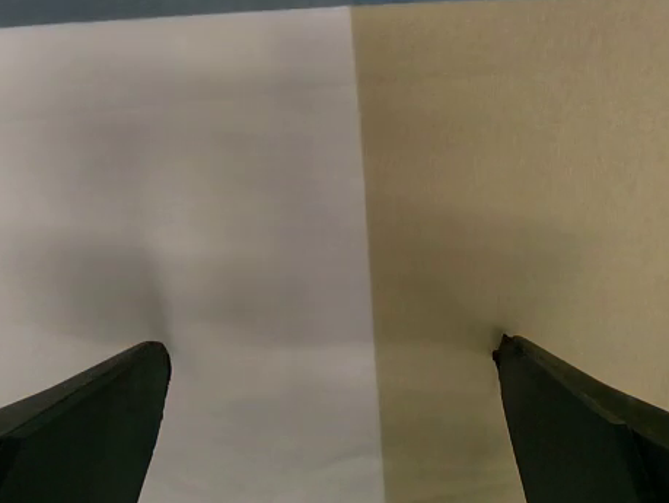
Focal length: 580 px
In the depth comparison of pixel 381,372 and pixel 633,210, the closer one is pixel 633,210.
The estimated distance from pixel 368,207 to pixel 464,76 is 3.6cm.
Seen from the camera, pixel 368,207 lies at a depth of 13.8cm.
From where the picture was taken, pixel 644,392 is about 15.0cm away.
The distance from the camera to pixel 585,185 is 13.2cm.
Pixel 585,185 and pixel 381,372 are 7.0cm apart.
